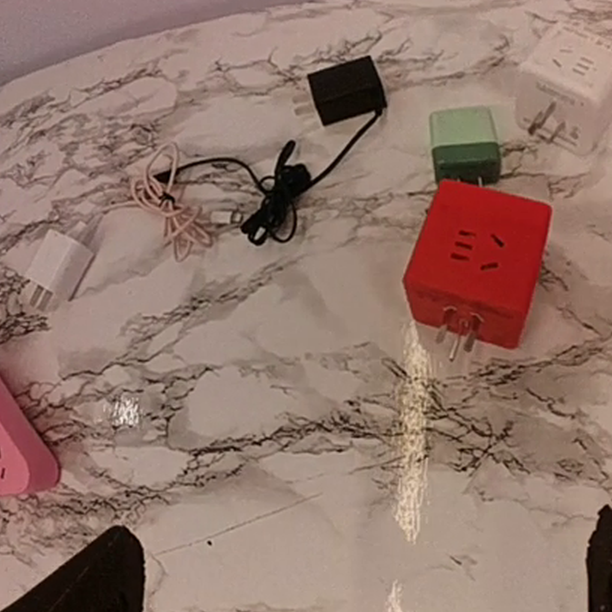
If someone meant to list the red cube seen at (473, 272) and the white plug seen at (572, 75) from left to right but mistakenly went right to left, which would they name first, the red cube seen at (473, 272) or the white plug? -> the white plug
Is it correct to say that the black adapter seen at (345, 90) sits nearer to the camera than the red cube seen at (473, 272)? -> no
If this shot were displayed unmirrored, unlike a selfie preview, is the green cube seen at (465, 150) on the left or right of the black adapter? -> right
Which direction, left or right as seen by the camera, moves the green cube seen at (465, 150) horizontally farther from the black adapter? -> right
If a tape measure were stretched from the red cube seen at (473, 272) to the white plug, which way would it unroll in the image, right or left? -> right
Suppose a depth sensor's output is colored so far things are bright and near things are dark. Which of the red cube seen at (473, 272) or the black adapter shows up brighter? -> the black adapter
